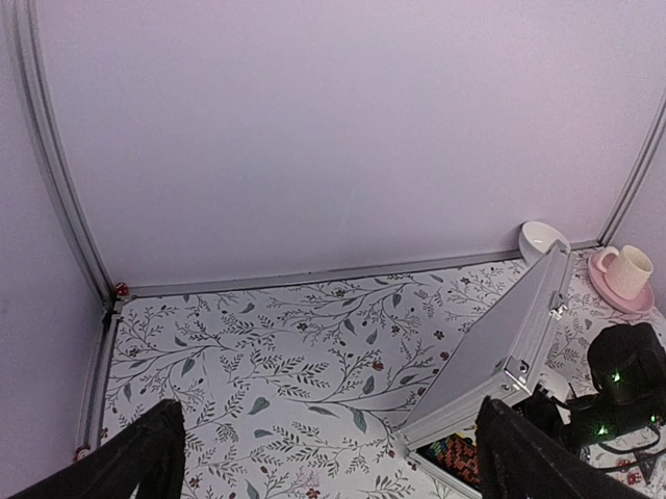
How far do you reckon the point at (314, 37) is from the point at (464, 54)? Report lengths in centimetres.

Between the point at (314, 37) and the point at (464, 54), the distance is 21.3 centimetres.

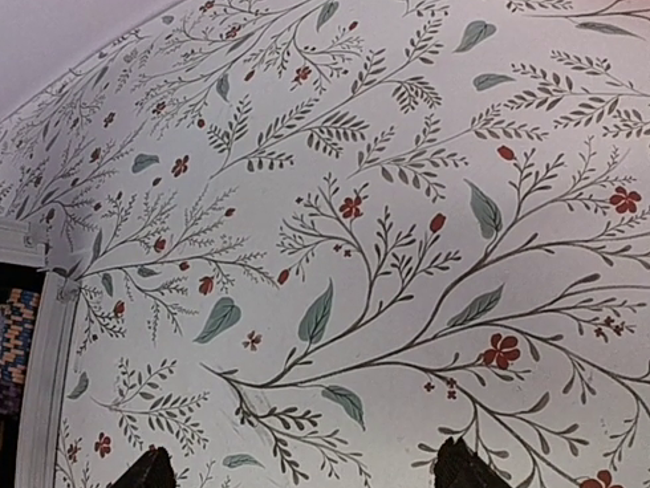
How far do you reckon the point at (437, 252) is from the point at (272, 330)? Report lengths in centimetres.

Between the point at (437, 252) and the point at (272, 330), the distance is 9.2 centimetres.

